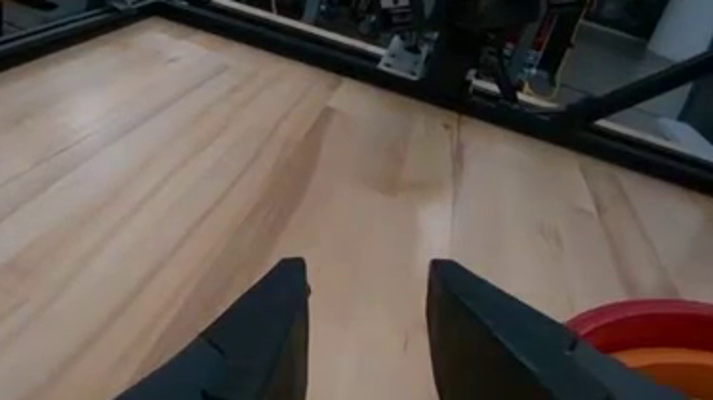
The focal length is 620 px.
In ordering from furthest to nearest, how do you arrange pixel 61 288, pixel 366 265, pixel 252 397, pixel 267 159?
pixel 267 159
pixel 366 265
pixel 61 288
pixel 252 397

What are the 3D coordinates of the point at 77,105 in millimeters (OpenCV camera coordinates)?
(-225, -76, 483)

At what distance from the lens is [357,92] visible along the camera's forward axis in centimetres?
70.4

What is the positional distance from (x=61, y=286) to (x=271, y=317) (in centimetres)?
26.9

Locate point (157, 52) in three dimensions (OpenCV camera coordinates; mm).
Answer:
(-210, -156, 636)

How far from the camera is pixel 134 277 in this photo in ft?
1.08

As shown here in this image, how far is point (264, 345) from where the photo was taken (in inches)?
2.84

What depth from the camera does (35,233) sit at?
13.25 inches

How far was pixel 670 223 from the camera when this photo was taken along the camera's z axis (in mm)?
621

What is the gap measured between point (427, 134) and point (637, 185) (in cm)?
24.6

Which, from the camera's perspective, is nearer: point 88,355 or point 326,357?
point 88,355

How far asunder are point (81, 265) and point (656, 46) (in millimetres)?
5479

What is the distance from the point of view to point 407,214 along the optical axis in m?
0.48

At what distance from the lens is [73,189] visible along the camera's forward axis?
383 mm

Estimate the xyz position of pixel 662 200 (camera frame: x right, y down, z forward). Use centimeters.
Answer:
(32.7, 0.1, 67.7)

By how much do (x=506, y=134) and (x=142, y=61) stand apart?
0.41m

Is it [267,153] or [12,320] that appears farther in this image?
[267,153]

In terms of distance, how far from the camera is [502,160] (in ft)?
2.12

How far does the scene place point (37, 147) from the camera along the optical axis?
41.3 centimetres

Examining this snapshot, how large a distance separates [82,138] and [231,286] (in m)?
0.18

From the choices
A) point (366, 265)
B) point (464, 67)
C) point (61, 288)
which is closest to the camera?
point (61, 288)

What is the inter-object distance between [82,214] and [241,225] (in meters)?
0.10

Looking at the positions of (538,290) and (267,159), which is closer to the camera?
(538,290)
